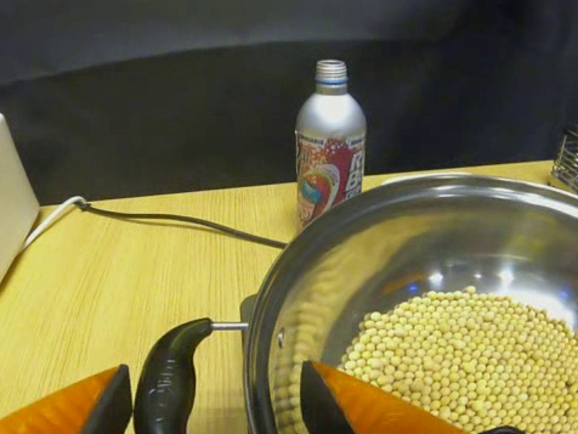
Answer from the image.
Compute the depth of the spot at (346,214) in camera coordinates. Use a full sentence.
The camera is separated from the spot at (346,214) by 21.2 cm.
what is distance between the spot at (148,141) and the spot at (23,72)
Use a full sentence.
The Euclidean distance from the spot at (148,141) to the spot at (23,72) measures 22.6 cm.
Work out how far the spot at (515,247) is from the spot at (98,141). Use a full sentence.
The direct distance between the spot at (515,247) and the spot at (98,141) works out to 53.4 cm.
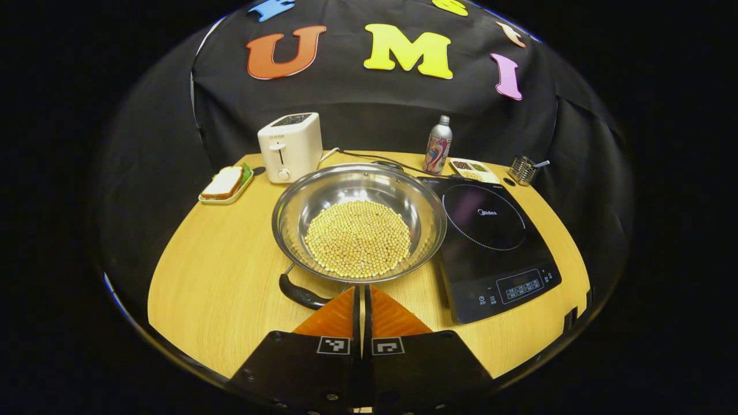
Compute the depth of the spot at (383,296) in camera coordinates. Use a full sentence.
The camera is separated from the spot at (383,296) by 12.6 cm.
what is distance between the spot at (278,276) and the spot at (323,186)
Use a full sentence.
The Euclidean distance from the spot at (278,276) to the spot at (323,186) measures 19.7 cm.
Work out how far the spot at (383,296) is from the spot at (452,245). Use a full sentence.
The direct distance between the spot at (383,296) and the spot at (452,245) works out to 16.9 cm.
